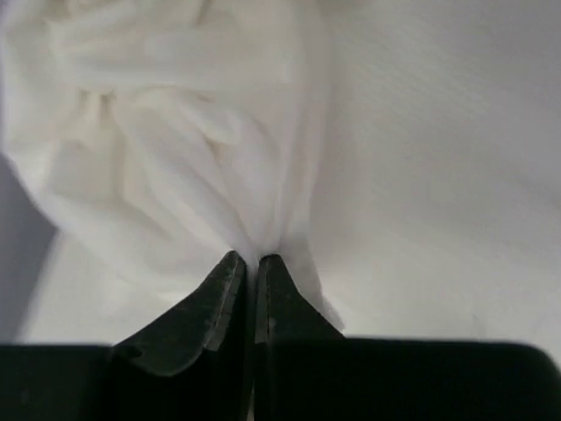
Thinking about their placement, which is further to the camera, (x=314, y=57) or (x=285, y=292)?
(x=314, y=57)

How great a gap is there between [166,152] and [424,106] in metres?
0.105

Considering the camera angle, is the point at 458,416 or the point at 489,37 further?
the point at 489,37

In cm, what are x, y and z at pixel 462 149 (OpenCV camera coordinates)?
(7.2, -2.4, 19.2)

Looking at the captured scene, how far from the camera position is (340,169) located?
0.684ft

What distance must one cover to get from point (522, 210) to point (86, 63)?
18.5 cm

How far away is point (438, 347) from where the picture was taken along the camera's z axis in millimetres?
35

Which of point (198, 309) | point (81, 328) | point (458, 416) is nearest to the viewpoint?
point (458, 416)

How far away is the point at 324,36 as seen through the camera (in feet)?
0.659

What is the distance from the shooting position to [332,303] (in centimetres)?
21.9

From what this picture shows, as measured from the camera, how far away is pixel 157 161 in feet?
0.625

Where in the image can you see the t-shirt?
(163, 140)

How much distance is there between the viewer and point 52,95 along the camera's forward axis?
19.8cm

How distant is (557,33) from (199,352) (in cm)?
17.6

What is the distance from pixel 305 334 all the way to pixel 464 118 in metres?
0.139

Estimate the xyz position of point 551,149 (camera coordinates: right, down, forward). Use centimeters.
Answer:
(10.3, -2.3, 18.3)

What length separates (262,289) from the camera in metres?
0.111

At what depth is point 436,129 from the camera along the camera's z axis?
0.637 feet
